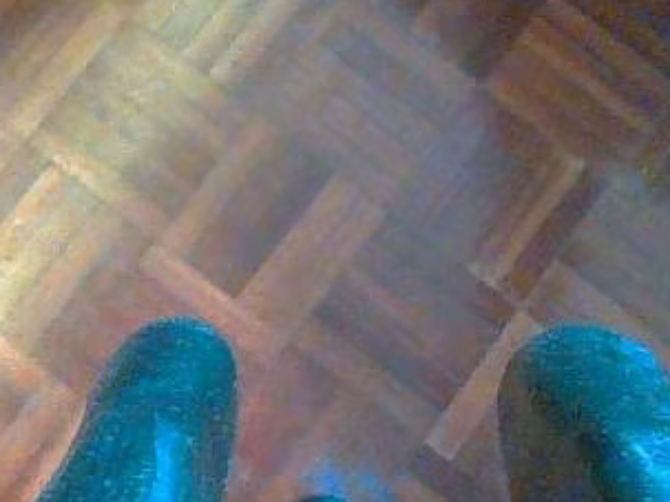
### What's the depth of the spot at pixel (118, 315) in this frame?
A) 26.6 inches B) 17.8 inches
A

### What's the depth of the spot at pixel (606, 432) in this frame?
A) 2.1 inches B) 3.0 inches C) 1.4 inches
B

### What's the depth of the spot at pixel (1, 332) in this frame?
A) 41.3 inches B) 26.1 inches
B

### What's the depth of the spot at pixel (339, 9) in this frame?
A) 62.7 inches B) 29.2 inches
B

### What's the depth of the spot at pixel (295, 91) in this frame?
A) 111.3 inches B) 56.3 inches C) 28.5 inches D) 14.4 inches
C

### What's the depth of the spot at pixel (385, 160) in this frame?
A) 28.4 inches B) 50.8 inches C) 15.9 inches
A

